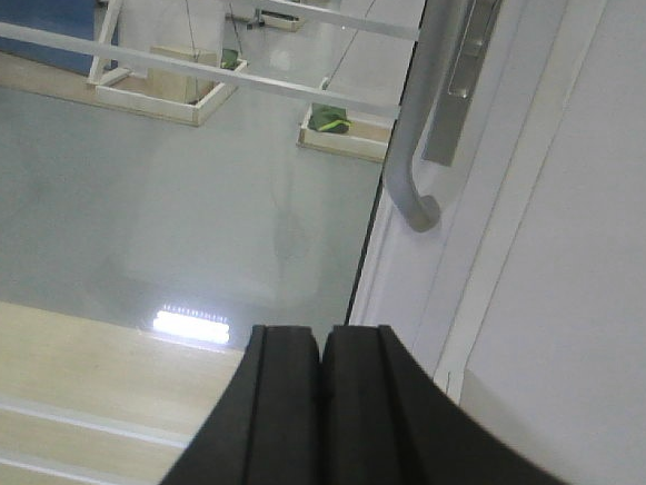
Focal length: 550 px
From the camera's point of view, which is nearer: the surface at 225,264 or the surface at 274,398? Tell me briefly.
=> Going with the surface at 274,398.
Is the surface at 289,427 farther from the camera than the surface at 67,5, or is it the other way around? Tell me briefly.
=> The surface at 67,5 lies farther out.
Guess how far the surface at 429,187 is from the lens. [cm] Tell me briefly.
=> Its depth is about 49.8 cm.
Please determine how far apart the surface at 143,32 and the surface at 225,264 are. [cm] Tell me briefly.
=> Somewhere around 23.9 cm.
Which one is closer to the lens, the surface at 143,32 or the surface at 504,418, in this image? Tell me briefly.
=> It's the surface at 143,32.
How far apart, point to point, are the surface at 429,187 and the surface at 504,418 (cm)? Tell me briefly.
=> It comes to 29.8 cm.
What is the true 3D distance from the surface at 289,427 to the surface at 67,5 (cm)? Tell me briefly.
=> Just about 48.9 cm.
